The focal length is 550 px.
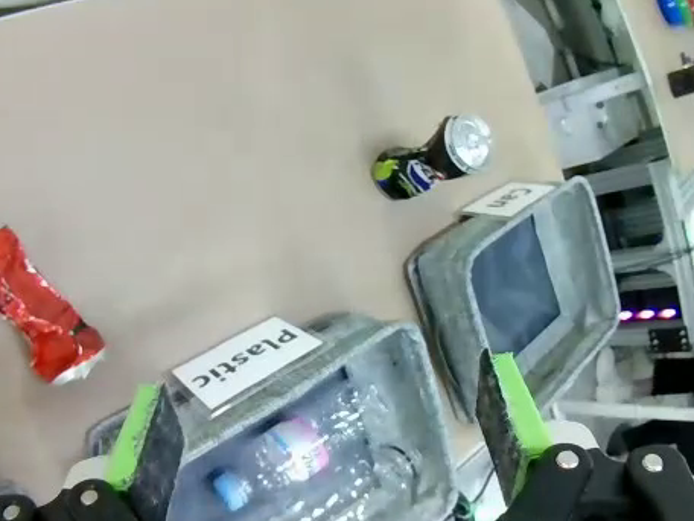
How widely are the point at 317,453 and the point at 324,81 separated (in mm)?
292

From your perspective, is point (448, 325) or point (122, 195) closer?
point (122, 195)

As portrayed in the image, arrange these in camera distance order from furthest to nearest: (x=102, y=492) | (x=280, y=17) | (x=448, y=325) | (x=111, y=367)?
(x=448, y=325), (x=280, y=17), (x=111, y=367), (x=102, y=492)

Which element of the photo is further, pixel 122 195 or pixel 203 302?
pixel 203 302

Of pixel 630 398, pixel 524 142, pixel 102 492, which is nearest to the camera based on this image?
pixel 102 492

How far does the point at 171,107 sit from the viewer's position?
0.360 m

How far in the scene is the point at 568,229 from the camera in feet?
1.840

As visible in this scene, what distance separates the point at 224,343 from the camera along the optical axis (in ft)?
1.282

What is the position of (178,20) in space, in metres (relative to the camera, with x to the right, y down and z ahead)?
(-0.119, -0.171, 0.356)

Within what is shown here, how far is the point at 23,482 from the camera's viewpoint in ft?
1.069

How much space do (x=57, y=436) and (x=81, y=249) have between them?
135 mm

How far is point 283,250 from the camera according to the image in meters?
0.408

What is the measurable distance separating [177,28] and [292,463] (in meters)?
0.339

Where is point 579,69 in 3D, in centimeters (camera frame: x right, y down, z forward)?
(83.0, -66.2, 175.9)

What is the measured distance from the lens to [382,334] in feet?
1.323

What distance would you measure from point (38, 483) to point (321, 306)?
25.4cm

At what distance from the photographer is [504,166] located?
0.508 meters

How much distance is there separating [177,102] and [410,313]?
25.3 centimetres

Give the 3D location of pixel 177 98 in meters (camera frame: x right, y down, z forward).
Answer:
(-0.118, -0.113, 0.362)

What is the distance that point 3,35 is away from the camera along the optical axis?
29.9 centimetres

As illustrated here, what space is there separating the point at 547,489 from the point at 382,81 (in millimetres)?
396

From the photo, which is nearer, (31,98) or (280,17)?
(31,98)

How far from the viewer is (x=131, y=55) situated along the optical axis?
1.126 feet
